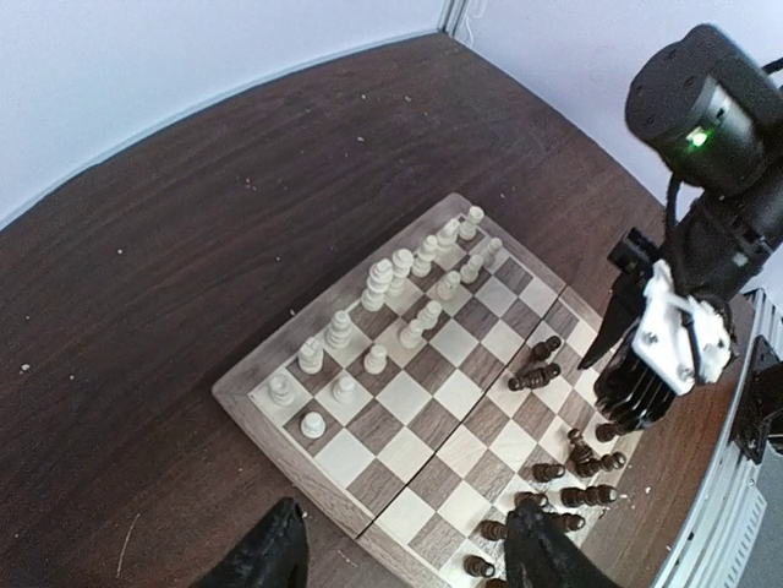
fingertips to the dark pawn at (477, 569) under 30 centimetres? Reply YES or NO.
YES
How far ahead of the fingertips is the board at (433, 446), measured along the gripper's pointing direction? Give it in cm.
15.1 centimetres
To grab the board at (433, 446), do I steer left or right?
Right
